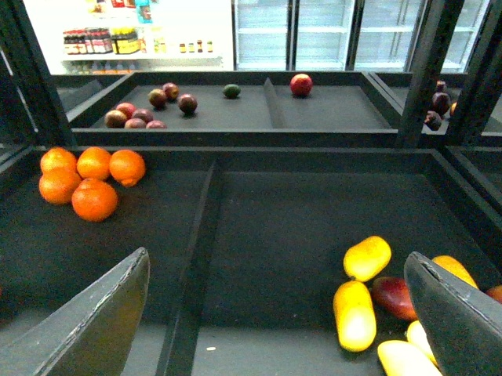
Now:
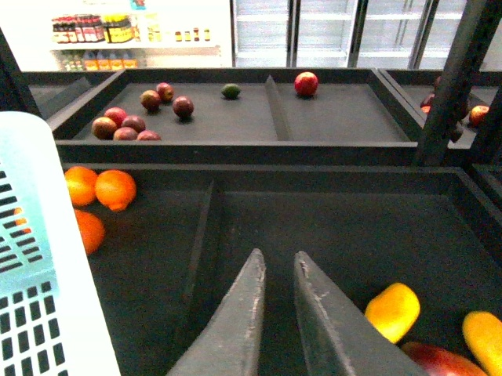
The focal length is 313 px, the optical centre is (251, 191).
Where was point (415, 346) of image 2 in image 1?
[384, 279]
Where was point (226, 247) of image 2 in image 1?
[225, 214]
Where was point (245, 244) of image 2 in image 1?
[242, 212]
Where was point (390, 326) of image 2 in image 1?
[363, 264]
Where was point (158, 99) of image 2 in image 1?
[164, 97]
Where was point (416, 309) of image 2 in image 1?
[387, 253]
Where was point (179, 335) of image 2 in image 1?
[183, 273]
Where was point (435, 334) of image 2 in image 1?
[406, 277]
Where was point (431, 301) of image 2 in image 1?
[404, 254]
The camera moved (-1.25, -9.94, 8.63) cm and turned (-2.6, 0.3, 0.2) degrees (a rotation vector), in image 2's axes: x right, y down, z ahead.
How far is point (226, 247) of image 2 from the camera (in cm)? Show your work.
Same point in image 1: (225, 214)
Lens distortion: small
With the camera's turn undone = (225, 214) rotated by (2.6, -0.3, -0.2) degrees = (223, 200)
Shift in y = 200 - 247 = -47 px
Pixels from centre = 200 - 191 = 9 px
Depth = (focal length * move down - pixels from centre * move ahead) / shift = (313 * (-9.94) - 9 * 8.63) / (-47) = (-3111.22 - 77.67) / (-47) = -3188.89 / (-47) = 67.8 cm
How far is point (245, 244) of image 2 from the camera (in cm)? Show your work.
Same point in image 1: (242, 212)
Lens distortion: small
With the camera's turn undone = (242, 212) rotated by (2.6, -0.3, -0.2) degrees = (240, 198)
Shift in y = 198 - 244 = -46 px
Pixels from centre = 198 - 191 = 7 px
Depth = (focal length * move down - pixels from centre * move ahead) / shift = (313 * (-9.94) - 7 * 8.63) / (-46) = (-3111.22 - 60.41) / (-46) = -3171.63 / (-46) = 68.9 cm
